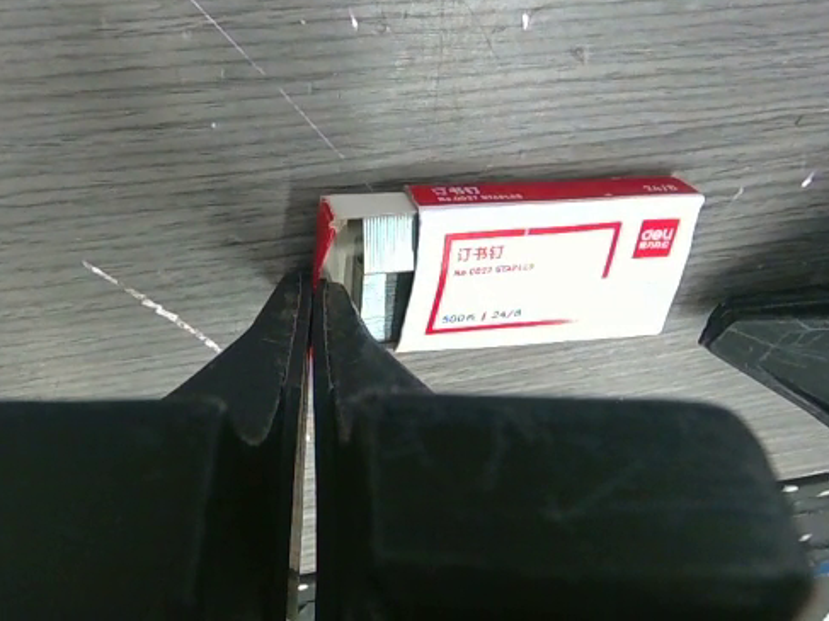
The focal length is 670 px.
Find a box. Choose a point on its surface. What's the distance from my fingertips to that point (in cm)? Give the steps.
Where the fingertips would meet: pixel (307, 291), depth ≈ 14.9 cm
Box: pixel (542, 262), depth ≈ 14.8 cm
Ahead = object depth − fingertip depth = 14.8 − 14.9 = -0.1 cm
Right of the fingertips ≈ 5.2 cm
Down from the fingertips ≈ -0.6 cm
Total distance = √(ahead² + right² + down²) = √((-0.1)² + 5.2² + (-0.6)²) = 5.2 cm
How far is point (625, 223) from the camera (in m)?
0.147
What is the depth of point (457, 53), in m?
0.131
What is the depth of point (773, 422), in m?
0.220
